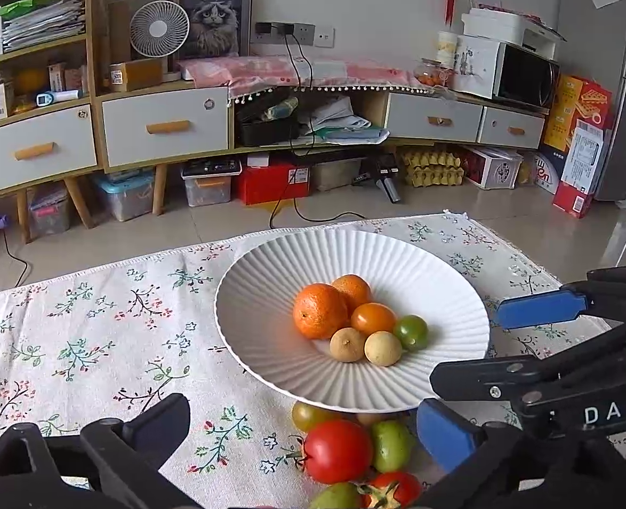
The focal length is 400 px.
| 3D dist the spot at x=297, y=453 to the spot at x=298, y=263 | 17.8 cm |
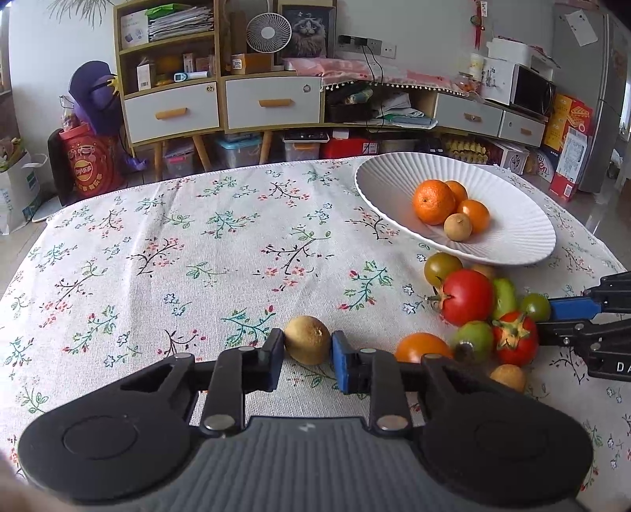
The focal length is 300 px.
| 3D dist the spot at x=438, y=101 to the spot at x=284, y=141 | 73.0 cm |
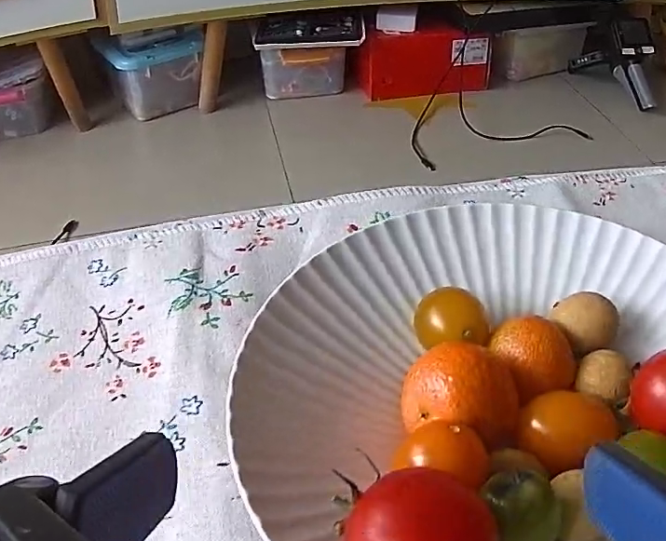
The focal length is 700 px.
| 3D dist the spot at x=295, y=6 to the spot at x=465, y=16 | 30.0 cm |
